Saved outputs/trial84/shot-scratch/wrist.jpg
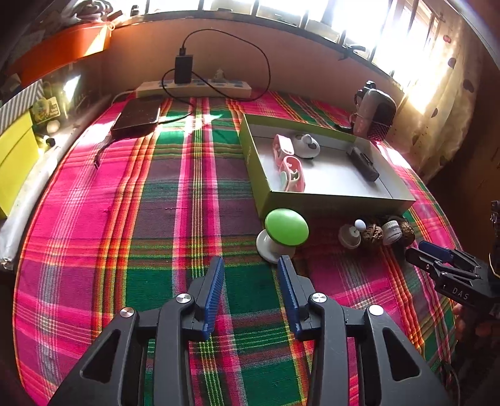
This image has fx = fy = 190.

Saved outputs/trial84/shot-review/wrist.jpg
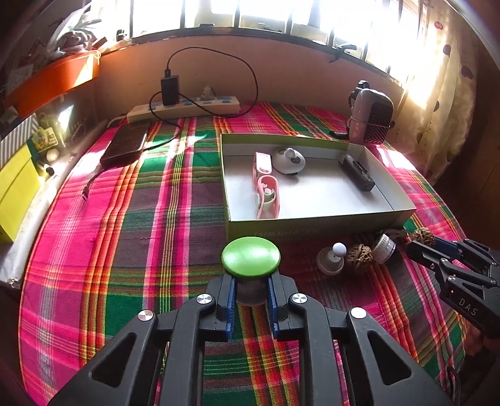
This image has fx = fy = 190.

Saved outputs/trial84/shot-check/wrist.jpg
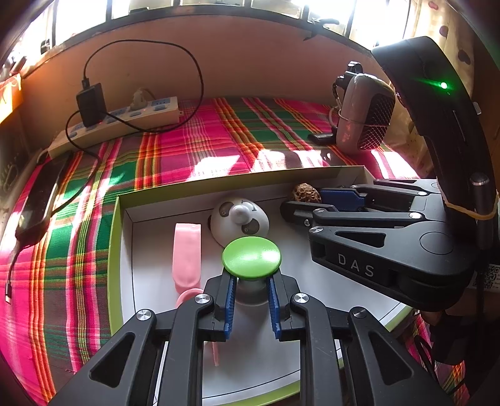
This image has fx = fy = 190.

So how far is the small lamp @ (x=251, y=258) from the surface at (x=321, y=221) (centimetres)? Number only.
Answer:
4.6
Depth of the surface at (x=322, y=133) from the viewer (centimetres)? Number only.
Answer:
27.9
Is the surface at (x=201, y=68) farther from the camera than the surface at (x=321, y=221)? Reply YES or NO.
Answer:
YES
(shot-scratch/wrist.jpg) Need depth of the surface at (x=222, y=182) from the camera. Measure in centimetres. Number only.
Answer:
19.2
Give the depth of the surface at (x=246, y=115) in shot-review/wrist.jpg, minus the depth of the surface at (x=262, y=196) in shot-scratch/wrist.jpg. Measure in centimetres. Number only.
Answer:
22.7
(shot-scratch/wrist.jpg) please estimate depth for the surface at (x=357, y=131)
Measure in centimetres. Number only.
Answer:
35.4
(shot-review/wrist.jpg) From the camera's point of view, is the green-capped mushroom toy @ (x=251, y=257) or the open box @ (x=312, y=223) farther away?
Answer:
open box
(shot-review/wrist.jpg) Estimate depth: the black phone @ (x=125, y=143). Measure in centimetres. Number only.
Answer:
25.1
